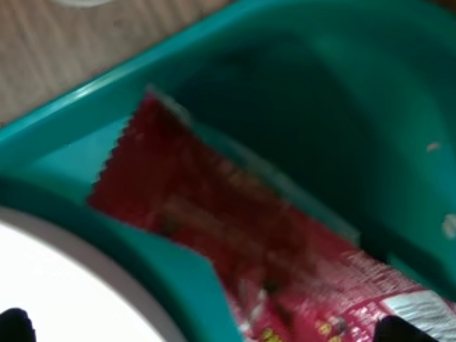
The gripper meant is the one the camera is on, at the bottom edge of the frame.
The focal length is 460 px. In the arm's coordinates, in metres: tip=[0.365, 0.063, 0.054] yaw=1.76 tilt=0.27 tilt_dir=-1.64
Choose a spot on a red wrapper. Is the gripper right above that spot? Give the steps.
Red wrapper: pixel (312, 292)
Spot straight below the gripper: (235, 246)
Offset right in the picture ≈ 0.022 m
Offset up in the picture ≈ -0.015 m
Picture right, in the arm's axes = (cos(yaw), sin(yaw)) = (cos(1.76), sin(1.76)) = (-0.188, 0.982)
Picture up, in the arm's axes = (-sin(yaw), cos(yaw)) = (-0.982, -0.188)
Move = offset right · picture right + offset up · picture up = 0.022 · (-0.188, 0.982) + (-0.015) · (-0.982, -0.188) = (0.011, 0.024) m
Target = tip + move = (0.365, 0.063) + (0.011, 0.024) = (0.376, 0.087) m
Length of the move = √(0.011² + 0.024²) = 0.026 m
Lined up (within 0.02 m)? 0.026 ≥ 0.02, so no
